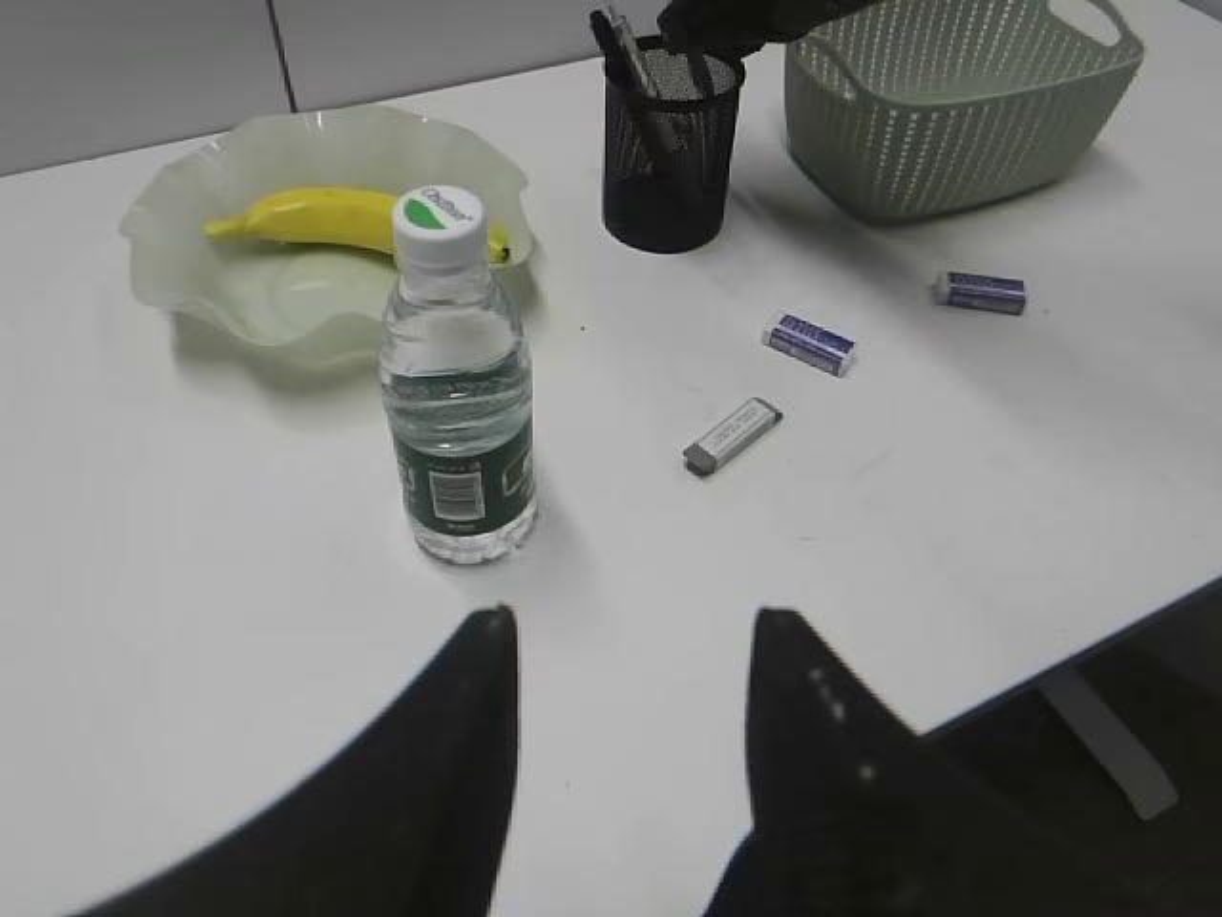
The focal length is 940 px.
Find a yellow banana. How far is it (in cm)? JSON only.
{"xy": [294, 214], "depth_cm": 54.3}
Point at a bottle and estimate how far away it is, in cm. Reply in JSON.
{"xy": [455, 358], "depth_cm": 33.0}
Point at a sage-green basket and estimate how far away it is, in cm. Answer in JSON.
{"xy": [927, 106], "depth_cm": 53.2}
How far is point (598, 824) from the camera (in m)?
0.34
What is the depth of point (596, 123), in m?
0.68
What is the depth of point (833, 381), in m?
0.51
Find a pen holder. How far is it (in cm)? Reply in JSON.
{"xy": [669, 142], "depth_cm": 52.7}
